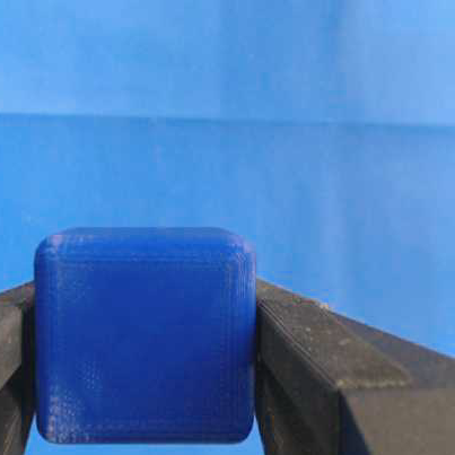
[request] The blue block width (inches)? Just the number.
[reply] 1.6
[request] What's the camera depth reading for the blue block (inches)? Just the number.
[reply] 5.2
